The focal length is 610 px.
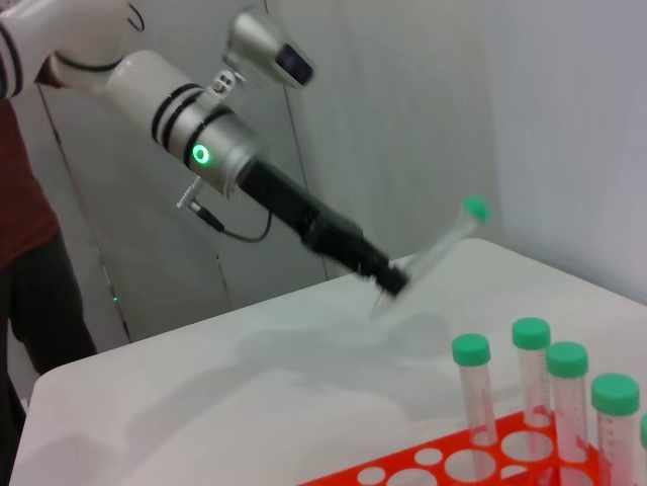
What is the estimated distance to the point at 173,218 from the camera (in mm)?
1742

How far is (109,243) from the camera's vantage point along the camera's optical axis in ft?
5.731

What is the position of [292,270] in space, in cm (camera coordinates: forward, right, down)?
(184.6, -11.4, 7.9)

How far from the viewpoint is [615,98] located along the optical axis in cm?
63.7

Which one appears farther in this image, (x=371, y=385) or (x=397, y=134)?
(x=397, y=134)

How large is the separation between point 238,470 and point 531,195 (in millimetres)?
532

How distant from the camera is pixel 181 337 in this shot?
0.779 meters

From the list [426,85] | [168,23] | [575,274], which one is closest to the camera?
[575,274]

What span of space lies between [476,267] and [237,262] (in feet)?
3.558

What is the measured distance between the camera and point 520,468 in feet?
1.265

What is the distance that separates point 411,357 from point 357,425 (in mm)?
119

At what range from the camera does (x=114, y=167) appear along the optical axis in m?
1.668

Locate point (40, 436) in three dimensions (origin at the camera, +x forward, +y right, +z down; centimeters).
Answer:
(61.6, -28.8, 19.2)

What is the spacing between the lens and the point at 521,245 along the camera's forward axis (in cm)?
88.1

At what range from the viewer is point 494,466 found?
14.99 inches

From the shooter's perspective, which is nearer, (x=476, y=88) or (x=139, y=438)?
(x=139, y=438)

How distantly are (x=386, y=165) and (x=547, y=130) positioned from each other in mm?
505

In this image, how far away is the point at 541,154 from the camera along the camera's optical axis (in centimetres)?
78.1

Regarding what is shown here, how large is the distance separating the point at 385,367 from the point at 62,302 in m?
0.845

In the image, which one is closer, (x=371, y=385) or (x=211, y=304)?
(x=371, y=385)

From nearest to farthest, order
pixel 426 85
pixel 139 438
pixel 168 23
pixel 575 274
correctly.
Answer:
pixel 139 438 < pixel 575 274 < pixel 426 85 < pixel 168 23

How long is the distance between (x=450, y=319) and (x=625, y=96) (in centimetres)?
29.4

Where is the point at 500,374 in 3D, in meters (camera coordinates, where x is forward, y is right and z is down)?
(0.580, 0.161, 0.122)
